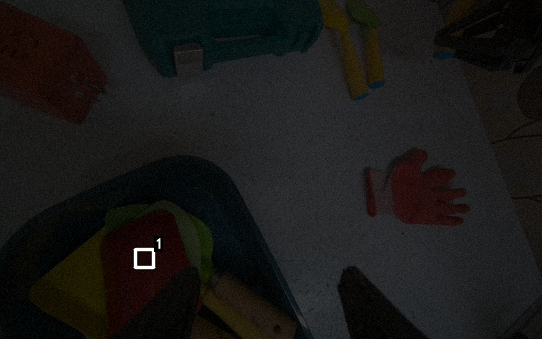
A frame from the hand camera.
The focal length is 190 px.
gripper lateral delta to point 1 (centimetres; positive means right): -10.6
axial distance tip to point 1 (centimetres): 4.7
